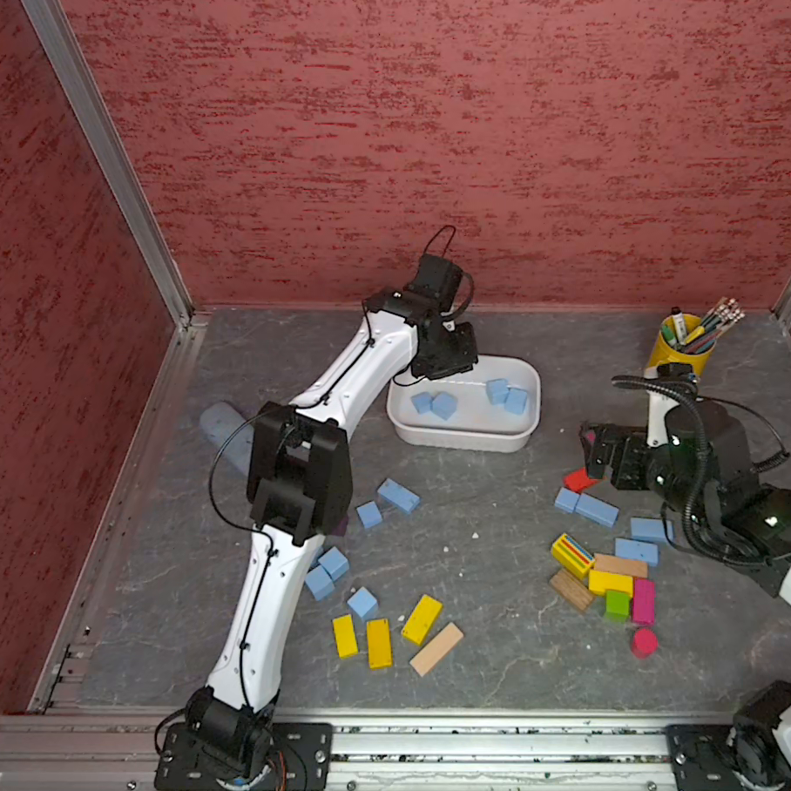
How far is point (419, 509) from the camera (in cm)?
96.6
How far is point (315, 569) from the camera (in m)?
0.88
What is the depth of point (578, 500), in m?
0.96
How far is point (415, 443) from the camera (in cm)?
103.3
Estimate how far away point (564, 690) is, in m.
0.81
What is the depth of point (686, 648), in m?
0.84
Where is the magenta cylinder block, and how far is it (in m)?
(644, 643), 0.828 m
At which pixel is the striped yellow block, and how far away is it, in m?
(568, 552), 0.899 m
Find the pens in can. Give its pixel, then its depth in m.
(699, 337), 1.016 m
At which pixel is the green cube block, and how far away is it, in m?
(617, 608), 0.846 m
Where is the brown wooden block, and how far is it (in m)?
(563, 580), 0.886 m
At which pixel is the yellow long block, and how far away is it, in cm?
(421, 622), 85.0 cm
